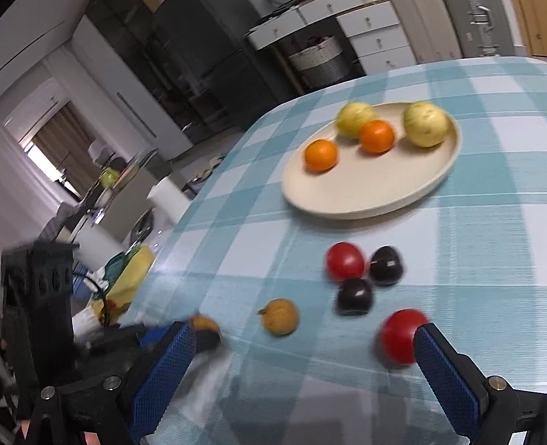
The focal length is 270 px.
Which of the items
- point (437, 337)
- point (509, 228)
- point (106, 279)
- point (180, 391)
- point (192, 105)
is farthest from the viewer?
point (192, 105)

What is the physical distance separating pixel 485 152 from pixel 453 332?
182 mm

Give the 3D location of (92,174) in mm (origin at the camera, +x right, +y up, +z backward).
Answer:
(-3302, 967, -4017)

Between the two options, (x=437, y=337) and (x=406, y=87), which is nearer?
(x=437, y=337)

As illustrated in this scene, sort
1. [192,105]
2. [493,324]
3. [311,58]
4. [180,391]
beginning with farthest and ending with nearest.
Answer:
[192,105] > [311,58] > [180,391] > [493,324]

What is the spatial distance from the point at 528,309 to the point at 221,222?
357mm

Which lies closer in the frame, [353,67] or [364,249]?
[364,249]

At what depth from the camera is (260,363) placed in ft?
0.611

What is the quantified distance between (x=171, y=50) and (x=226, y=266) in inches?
99.20

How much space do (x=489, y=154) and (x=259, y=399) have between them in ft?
0.965

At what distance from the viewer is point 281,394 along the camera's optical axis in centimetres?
15.8

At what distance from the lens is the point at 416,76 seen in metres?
0.383

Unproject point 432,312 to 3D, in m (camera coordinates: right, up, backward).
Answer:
(0.099, -0.055, -0.139)

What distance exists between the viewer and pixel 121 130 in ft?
9.603

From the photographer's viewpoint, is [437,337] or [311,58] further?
[311,58]

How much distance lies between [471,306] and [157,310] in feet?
1.151

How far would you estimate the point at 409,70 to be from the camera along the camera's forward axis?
0.414 metres

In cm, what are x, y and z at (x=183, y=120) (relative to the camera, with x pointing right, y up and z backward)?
(-99.2, 112.4, -265.6)

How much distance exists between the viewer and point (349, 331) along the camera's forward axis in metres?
0.165

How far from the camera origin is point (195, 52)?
1.808 metres

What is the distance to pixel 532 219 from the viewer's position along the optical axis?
0.418 ft

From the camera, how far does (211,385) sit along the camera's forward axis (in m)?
0.196

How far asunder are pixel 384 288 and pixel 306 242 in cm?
9.3
